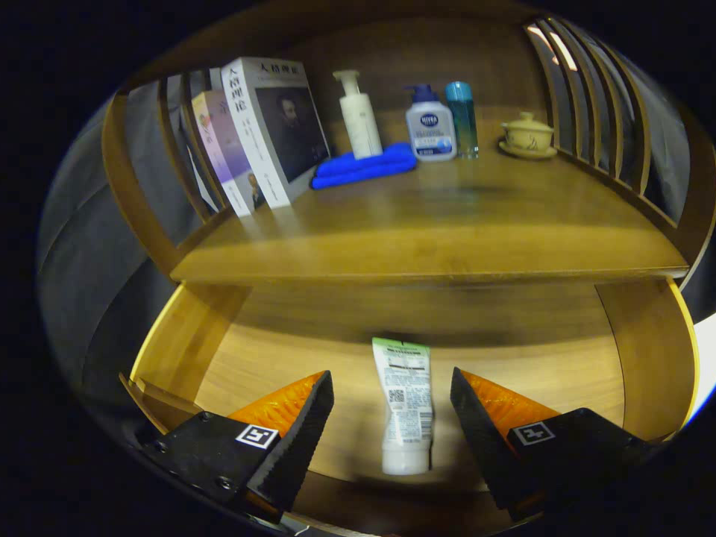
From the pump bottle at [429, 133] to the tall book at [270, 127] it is 20.0 cm.
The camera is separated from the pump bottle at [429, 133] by 26.0 cm.
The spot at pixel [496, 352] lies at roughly 17.3 cm from the camera.
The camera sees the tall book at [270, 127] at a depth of 23.4 cm.
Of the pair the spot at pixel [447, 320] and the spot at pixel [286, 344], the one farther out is the spot at pixel [286, 344].
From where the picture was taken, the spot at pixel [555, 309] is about 17.9 cm away.
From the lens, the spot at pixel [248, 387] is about 22.0 cm away.
